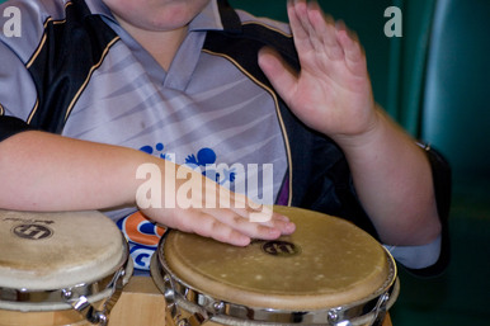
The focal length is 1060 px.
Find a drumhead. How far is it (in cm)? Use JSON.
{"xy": [284, 265], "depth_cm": 96.7}
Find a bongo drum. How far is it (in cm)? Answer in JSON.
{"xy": [276, 303], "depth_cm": 91.6}
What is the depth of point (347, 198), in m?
1.235
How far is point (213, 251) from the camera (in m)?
0.988
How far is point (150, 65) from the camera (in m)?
1.189
